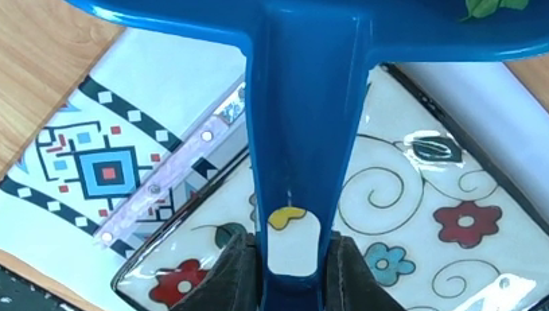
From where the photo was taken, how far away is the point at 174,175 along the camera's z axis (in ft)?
1.066

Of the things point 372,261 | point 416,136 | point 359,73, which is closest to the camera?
point 359,73

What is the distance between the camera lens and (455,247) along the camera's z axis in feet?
1.146

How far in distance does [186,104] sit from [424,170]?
136mm

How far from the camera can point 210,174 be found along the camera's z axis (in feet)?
1.062

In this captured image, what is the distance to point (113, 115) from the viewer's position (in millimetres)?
313

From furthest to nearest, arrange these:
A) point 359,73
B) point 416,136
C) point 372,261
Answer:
point 372,261 → point 416,136 → point 359,73

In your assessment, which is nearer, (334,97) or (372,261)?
(334,97)

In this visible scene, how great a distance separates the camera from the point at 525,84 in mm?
314

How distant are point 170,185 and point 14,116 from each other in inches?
3.62

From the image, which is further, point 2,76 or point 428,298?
point 428,298

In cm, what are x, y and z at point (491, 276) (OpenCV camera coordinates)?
(13.8, 7.7, 36.0)

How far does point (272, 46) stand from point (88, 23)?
0.720 feet

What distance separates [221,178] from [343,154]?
0.208 meters

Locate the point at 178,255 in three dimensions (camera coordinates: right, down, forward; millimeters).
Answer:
(-57, 59, 342)

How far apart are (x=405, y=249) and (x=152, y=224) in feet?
0.504

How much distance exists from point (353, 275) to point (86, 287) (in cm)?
30.1

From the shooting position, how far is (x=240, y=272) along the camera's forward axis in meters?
0.112

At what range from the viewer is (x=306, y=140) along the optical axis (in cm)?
11.1

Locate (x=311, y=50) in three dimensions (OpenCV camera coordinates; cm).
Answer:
(0.7, -1.9, 10.3)

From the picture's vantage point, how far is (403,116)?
0.300 m

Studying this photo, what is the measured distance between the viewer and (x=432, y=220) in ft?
1.113
